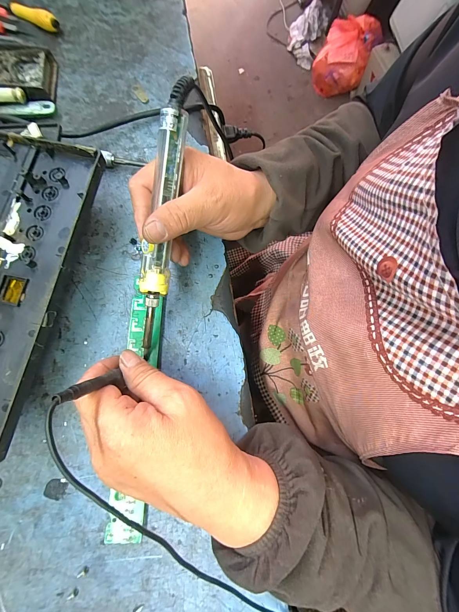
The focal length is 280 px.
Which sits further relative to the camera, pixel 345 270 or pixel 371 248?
pixel 345 270

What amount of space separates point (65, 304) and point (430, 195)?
32.4 centimetres

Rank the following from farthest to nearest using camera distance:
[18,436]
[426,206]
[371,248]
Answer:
[18,436] > [371,248] > [426,206]

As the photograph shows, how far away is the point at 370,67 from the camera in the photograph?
1.173m

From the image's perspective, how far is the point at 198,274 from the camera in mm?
307

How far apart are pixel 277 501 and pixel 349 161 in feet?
1.084

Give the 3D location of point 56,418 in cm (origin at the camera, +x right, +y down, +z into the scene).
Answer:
(-16.7, 10.9, 27.6)

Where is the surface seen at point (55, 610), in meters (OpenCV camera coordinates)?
(-0.148, 0.258, 0.242)

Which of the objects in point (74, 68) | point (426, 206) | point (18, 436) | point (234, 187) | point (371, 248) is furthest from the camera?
point (74, 68)

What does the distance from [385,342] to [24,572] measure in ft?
1.182

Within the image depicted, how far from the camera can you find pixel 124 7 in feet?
1.313

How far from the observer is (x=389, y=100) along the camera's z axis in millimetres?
299

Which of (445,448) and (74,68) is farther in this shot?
(74,68)

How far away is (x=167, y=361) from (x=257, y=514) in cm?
15.0

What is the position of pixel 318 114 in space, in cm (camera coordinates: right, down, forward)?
(42.6, -90.8, 135.4)

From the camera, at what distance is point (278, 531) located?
193 mm

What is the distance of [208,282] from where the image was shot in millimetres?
304

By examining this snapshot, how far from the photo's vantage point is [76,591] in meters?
0.245

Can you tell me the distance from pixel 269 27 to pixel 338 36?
489mm

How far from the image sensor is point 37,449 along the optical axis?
0.271m

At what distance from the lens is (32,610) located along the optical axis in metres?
0.242

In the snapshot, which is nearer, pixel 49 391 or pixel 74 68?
pixel 49 391

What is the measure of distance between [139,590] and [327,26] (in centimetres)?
207.1
